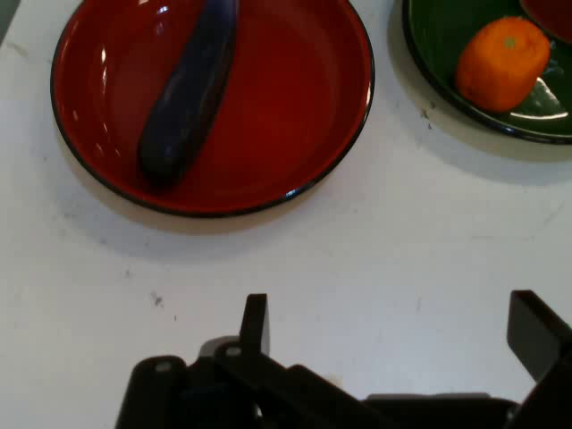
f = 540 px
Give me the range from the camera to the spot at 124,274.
Around 15.3 in.
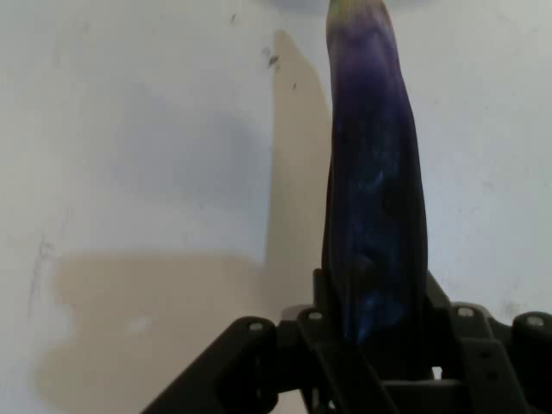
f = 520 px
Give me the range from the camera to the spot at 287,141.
Around 10.6 in.
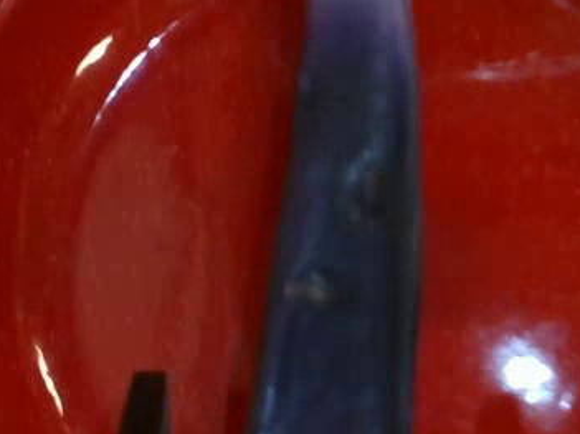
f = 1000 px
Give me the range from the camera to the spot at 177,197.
Around 10.6 in.
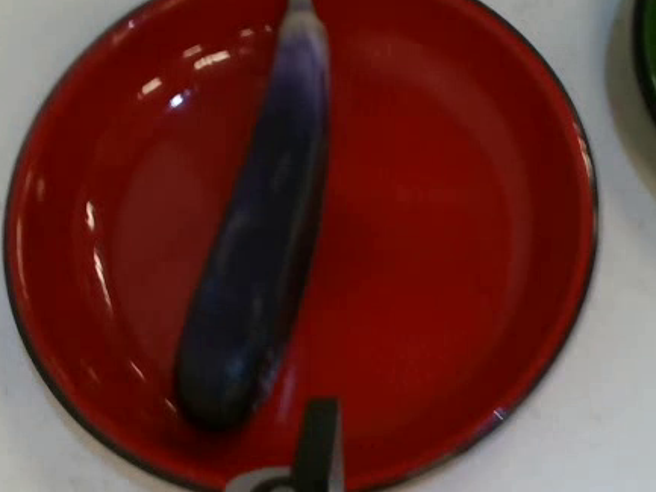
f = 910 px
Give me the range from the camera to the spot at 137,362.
Around 15.3 in.
